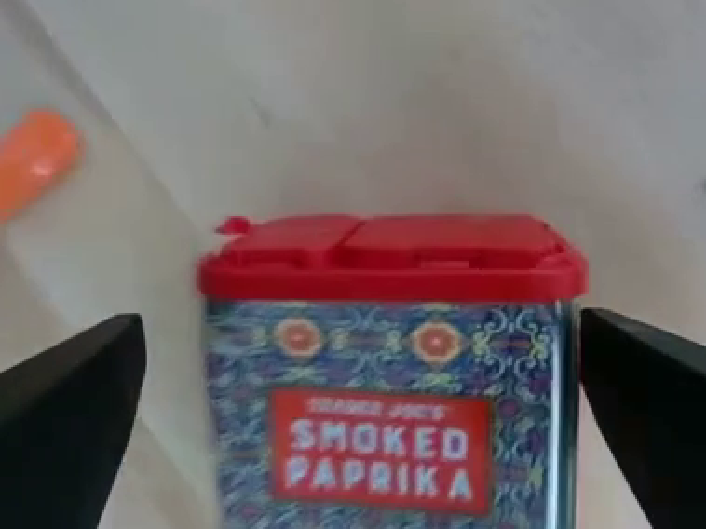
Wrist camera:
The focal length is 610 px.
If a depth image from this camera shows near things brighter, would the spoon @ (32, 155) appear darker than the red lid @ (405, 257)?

yes

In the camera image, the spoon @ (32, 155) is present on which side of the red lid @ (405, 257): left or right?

left

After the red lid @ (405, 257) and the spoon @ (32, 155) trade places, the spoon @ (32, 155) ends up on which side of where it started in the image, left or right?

right

